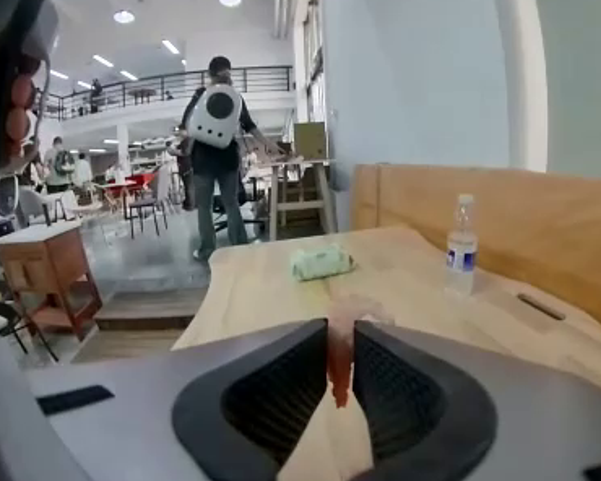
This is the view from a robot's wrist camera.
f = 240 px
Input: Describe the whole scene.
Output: A gripper with two black jaws reaches over a light brown surface that has a few small items on it. Behind it is a large, bright indoor space with chairs, tables and an upper level with a railing. A few people are in the background, one of them standing with their back to the camera.
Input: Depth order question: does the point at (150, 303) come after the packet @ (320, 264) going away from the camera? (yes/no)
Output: yes
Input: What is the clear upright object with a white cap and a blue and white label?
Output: A plastic bottle.
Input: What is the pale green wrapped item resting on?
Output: It is resting on the light brown table surface.
